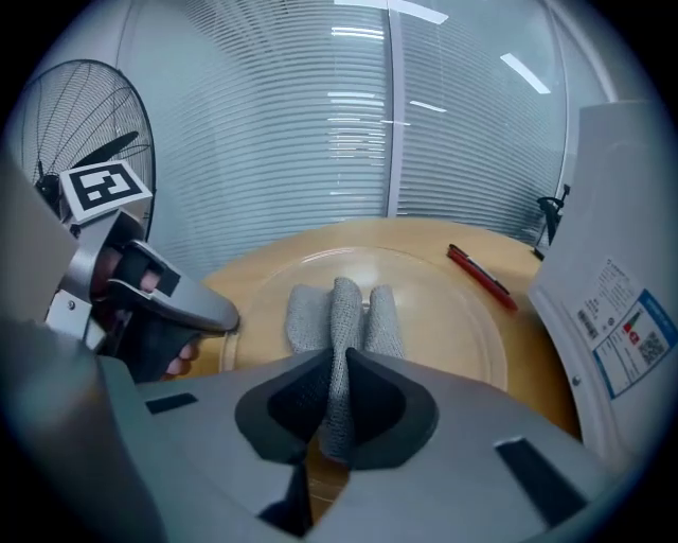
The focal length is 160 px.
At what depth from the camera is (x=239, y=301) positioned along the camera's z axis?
0.556 feet

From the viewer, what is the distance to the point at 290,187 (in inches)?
17.80

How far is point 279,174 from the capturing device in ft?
1.398

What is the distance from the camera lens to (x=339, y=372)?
93 mm

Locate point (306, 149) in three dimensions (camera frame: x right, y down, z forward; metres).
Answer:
(-0.095, -0.347, 0.392)

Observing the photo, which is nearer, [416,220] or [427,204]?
[416,220]

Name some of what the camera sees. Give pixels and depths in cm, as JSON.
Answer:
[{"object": "plate", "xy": [466, 309], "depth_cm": 14.5}, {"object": "cloth", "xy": [337, 309], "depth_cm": 11.0}]

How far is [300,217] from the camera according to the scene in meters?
0.512

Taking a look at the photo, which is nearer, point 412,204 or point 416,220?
point 416,220

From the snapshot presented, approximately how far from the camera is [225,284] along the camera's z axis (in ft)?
0.638

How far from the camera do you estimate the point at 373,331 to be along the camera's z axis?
0.110m

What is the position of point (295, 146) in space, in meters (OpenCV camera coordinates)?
(-0.128, -0.353, 0.385)

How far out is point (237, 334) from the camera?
0.129 m

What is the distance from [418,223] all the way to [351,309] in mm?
379

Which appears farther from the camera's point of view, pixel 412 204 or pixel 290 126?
pixel 412 204

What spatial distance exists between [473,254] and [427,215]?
0.318 m

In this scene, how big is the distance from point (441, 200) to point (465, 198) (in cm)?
11.3

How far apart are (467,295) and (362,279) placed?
0.131 metres
